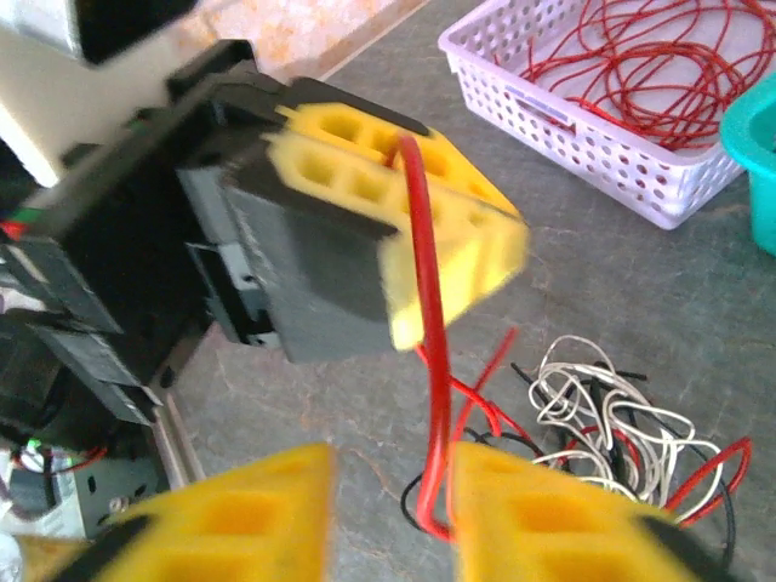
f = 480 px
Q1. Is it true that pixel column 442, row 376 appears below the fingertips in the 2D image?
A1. No.

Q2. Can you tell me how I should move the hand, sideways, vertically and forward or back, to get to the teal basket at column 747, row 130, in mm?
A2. Looks like 190 mm to the right, 38 mm up and 194 mm forward.

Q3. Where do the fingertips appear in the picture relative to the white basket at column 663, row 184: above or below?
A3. The fingertips appear below the white basket at column 663, row 184 in the picture.

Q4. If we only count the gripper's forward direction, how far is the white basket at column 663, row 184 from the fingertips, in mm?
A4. Approximately 240 mm.

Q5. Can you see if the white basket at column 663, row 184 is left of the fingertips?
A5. No

